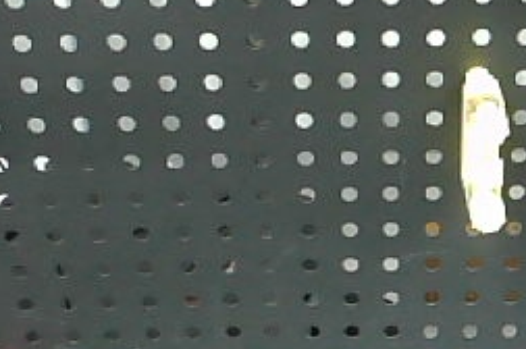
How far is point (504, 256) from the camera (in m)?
0.395
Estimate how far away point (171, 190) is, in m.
0.380
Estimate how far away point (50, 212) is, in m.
0.383
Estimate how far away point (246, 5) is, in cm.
34.9
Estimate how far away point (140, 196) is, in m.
0.379
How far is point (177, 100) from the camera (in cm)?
36.3
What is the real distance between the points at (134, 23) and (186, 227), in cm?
8.3
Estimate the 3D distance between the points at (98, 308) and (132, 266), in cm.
2.5
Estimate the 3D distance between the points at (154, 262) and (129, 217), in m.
0.022
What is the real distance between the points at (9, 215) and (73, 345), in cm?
6.3
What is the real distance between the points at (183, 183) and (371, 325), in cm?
9.4
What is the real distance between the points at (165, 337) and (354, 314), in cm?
7.7
